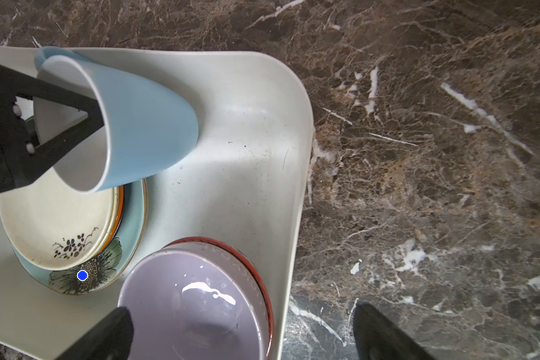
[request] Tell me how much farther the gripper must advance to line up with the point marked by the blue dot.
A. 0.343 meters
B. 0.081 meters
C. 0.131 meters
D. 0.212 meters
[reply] C.
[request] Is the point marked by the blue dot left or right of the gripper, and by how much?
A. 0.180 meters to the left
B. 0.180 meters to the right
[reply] A.
